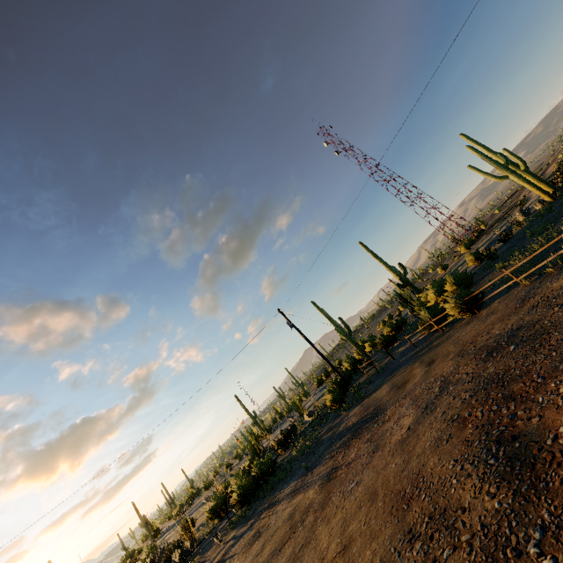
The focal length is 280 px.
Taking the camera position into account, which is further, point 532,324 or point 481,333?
point 481,333

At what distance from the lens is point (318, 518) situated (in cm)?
809

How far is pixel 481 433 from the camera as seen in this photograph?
528 centimetres

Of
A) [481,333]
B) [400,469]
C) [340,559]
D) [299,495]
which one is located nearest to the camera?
[340,559]

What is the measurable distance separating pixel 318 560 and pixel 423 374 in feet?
26.0

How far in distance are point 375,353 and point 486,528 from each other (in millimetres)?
28825

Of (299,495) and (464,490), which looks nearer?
(464,490)

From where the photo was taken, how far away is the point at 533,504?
11.1 ft

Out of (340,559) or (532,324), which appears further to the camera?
(532,324)

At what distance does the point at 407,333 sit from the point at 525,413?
19647 millimetres

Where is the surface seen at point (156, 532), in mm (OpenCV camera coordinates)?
(-26120, 52332, 58656)

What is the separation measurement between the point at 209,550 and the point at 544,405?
18778 mm

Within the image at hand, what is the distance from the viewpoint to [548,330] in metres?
6.61

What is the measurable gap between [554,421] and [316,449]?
45.2 feet

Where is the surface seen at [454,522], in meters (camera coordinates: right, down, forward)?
(2.52, 3.52, 4.10)

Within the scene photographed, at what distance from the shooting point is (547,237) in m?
14.4

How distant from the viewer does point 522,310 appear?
29.6 ft

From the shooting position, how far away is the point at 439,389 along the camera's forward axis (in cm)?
884

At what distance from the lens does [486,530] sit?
357 cm

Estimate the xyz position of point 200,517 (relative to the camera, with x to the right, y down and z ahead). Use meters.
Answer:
(-9.06, 26.31, 31.36)

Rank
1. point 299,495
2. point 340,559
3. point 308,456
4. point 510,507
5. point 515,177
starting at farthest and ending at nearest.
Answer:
1. point 515,177
2. point 308,456
3. point 299,495
4. point 340,559
5. point 510,507

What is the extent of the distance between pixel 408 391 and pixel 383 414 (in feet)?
4.54

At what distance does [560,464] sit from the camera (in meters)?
3.52
